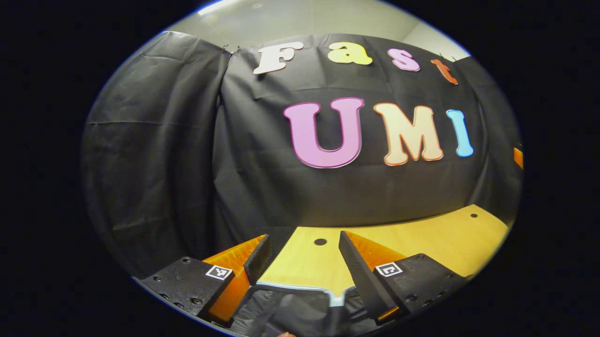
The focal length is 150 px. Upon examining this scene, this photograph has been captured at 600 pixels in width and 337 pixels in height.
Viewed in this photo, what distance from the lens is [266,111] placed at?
0.594 meters

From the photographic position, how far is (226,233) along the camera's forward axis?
2.156ft

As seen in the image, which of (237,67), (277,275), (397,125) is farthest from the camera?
(237,67)

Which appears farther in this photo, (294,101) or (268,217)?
(268,217)

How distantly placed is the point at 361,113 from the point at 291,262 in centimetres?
67.0

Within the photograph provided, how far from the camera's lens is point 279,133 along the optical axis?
59.7cm

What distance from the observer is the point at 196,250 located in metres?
0.461

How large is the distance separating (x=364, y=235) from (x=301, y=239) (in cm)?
26.1

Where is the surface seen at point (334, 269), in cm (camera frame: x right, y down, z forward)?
(10.8, 34.3, 35.7)

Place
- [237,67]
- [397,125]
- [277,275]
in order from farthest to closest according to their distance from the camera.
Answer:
[237,67] → [397,125] → [277,275]

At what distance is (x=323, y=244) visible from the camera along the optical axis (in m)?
0.509

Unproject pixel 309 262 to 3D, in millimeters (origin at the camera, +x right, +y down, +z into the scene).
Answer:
(32, 342, 412)

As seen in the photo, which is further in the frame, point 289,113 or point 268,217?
point 268,217

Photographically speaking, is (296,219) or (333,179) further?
(296,219)

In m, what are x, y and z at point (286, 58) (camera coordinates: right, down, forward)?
(-0.064, -0.630, 0.536)

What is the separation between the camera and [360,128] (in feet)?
1.691

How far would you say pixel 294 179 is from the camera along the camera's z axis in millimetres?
619

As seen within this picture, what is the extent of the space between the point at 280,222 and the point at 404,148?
67.9cm

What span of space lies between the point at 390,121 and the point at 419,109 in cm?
19.5

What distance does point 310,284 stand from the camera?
30.5 centimetres

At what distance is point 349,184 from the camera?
1.888 feet

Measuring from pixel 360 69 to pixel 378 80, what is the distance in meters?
0.099

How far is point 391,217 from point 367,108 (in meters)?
0.547
